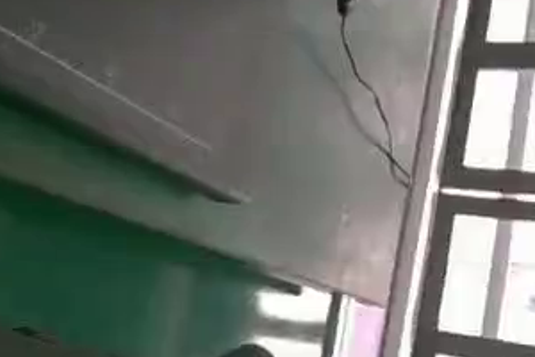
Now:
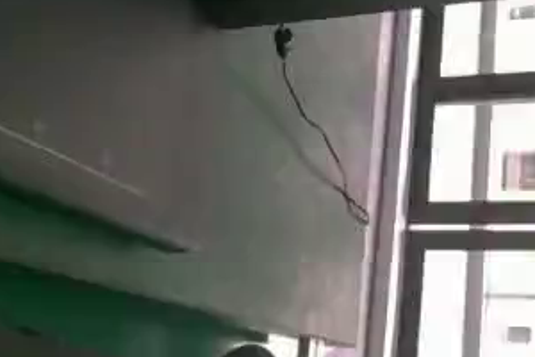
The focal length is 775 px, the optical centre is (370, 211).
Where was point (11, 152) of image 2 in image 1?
[82, 96]
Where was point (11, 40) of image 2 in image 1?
out of view
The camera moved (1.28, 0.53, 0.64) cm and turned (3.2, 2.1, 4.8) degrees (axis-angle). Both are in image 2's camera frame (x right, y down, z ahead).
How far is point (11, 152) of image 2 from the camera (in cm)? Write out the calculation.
In image 1: (82, 96)
Lens distortion: small
Corrected for the turn = (82, 96) rotated by (-3.2, -2.1, -4.8) degrees = (44, 164)
Parallax in x = 44 − 11 = 33 px
Pixels from centre = 44 − 370 = -326 px
Depth = (focal length × move right − pixels from centre × move ahead) ÷ parallax = (775 × 1.28 − (-326) × 0.64) ÷ 33 = (992 − (-208.64)) ÷ 33 = 1200.64 ÷ 33 = 36.4 cm
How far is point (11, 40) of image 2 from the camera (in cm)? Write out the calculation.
In image 1: out of view, so can't triangulate
Estimated depth ≈ 35.2 cm
